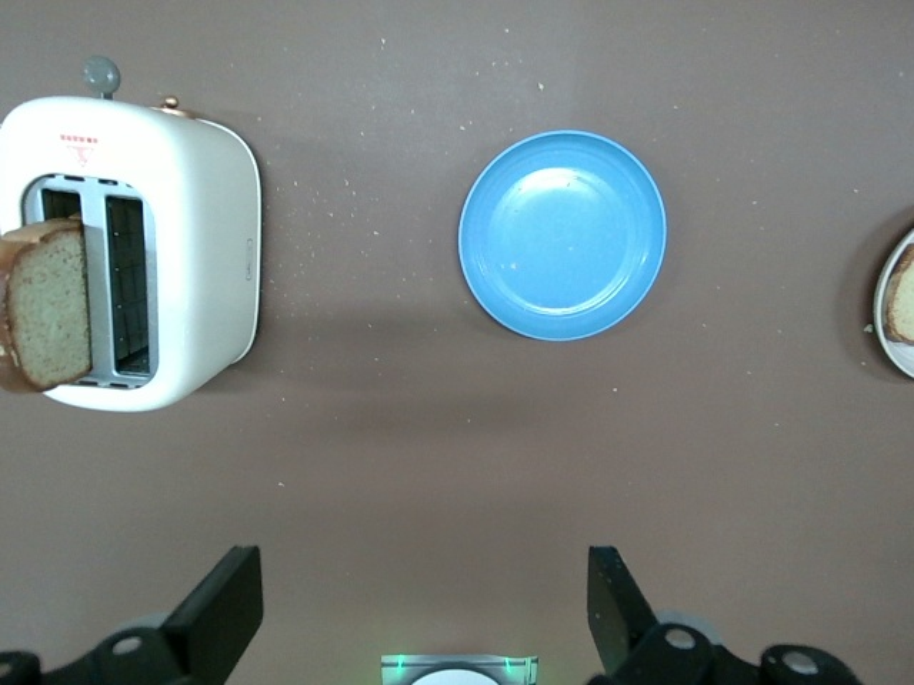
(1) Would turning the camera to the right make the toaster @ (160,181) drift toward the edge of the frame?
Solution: Yes.
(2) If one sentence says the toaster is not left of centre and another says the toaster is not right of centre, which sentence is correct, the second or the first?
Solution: The second.
